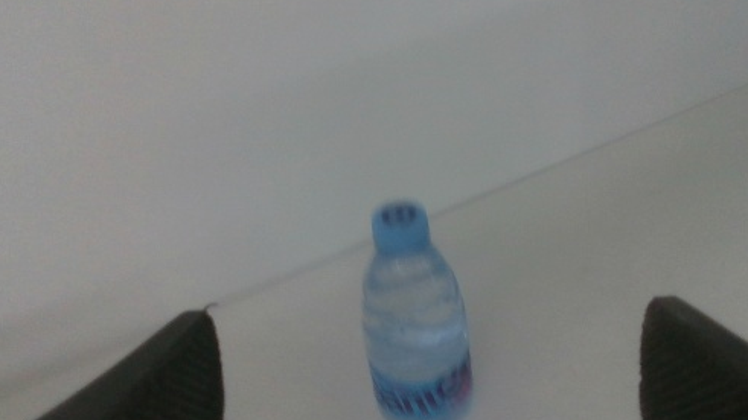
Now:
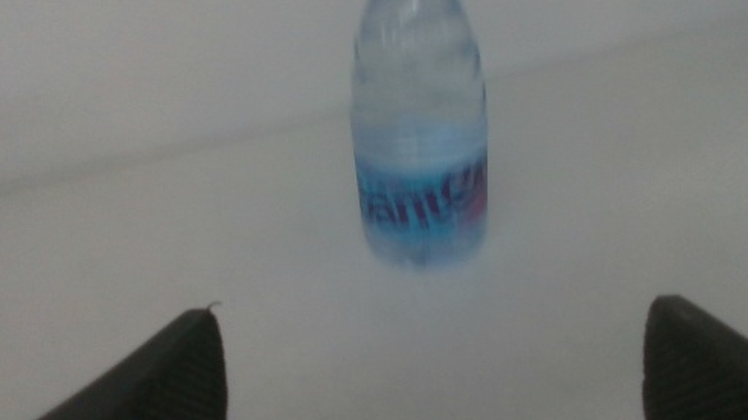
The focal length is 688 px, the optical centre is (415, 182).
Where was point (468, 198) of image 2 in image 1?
[457, 388]
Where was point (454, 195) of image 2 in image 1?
[446, 389]
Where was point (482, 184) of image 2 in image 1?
[467, 373]
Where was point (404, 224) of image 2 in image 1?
[409, 412]
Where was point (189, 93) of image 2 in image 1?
[221, 261]
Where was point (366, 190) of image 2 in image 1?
[379, 386]
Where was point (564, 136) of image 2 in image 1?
[533, 276]
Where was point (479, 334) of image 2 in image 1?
out of view
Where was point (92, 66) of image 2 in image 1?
[143, 257]
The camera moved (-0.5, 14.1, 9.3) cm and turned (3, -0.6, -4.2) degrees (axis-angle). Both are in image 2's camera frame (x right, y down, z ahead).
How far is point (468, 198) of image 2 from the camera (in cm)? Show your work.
In image 1: (457, 388)
Lens distortion: small
Without the rotation = (457, 388) rotated by (-3, 0.6, 4.2) degrees = (448, 431)
Disparity in y = 431 - 198 = 233 px
Pixels from centre = 431 - 182 = 249 px
Depth = (focal length * move down - pixels from centre * move ahead) / disparity = (688 * 14.1 - 249 * 9.3) / 233 = (9700.8 - 2315.7) / 233 = 7385.1 / 233 = 31.7 cm
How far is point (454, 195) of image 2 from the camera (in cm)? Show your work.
In image 1: (446, 389)
Lens distortion: small
Without the rotation = (446, 389) rotated by (-3, 0.6, 4.2) degrees = (437, 431)
Disparity in y = 431 - 195 = 236 px
Pixels from centre = 431 - 182 = 249 px
Depth = (focal length * move down - pixels from centre * move ahead) / disparity = (688 * 14.1 - 249 * 9.3) / 236 = (9700.8 - 2315.7) / 236 = 7385.1 / 236 = 31.3 cm
